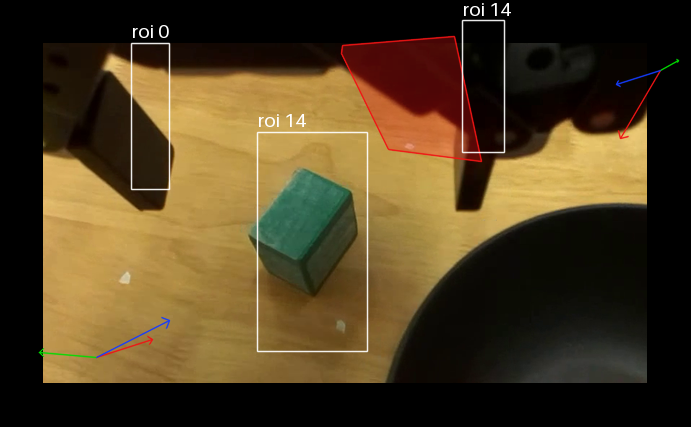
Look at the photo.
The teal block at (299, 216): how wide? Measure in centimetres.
Approx. 4.1cm
